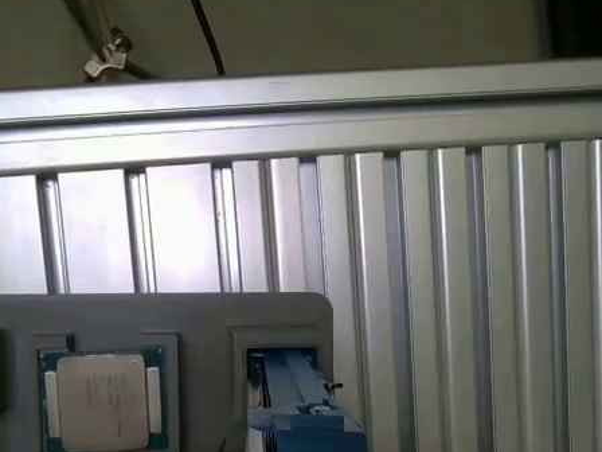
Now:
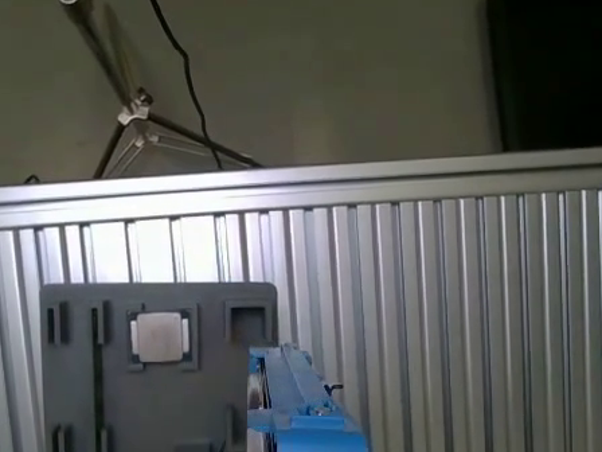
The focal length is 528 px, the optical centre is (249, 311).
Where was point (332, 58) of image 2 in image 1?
[357, 10]
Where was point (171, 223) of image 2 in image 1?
[128, 179]
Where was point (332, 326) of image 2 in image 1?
[432, 373]
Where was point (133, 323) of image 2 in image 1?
[50, 376]
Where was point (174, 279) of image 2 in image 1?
[134, 283]
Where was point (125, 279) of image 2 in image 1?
[41, 282]
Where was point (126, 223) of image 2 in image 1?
[41, 179]
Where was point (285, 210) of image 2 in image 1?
[347, 155]
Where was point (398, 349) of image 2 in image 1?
[550, 414]
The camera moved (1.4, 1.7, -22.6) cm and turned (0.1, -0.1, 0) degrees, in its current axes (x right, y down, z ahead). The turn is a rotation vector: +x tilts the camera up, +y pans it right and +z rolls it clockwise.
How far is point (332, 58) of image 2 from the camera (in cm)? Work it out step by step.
Same point in image 1: (357, 10)
Lens distortion: small
Without the rotation = (357, 10) rotated by (-0.1, 0.1, 0) degrees = (358, 11)
Shift in y = 11 - 58 = -47 px
Pixels from centre = 11 - 311 = -300 px
Depth = (focal length * move down - pixels from centre * move ahead) / shift = (528 * 1.7 - (-300) * (-22.6)) / (-47) = (897.6 - 6780) / (-47) = -5882.4 / (-47) = 125.2 cm
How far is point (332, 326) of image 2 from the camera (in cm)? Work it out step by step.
Same point in image 1: (432, 373)
Lens distortion: small
Without the rotation = (432, 373) rotated by (-0.1, 0.1, 0) degrees = (433, 374)
Shift in x = 433 - 332 = 101 px
Pixels from centre = 433 - 249 = 184 px
Depth = (focal length * move right - pixels from centre * move ahead) / shift = (528 * 1.4 - 184 * (-22.6)) / 101 = (739.2 - (-4158.4)) / 101 = 4897.6 / 101 = 48.5 cm
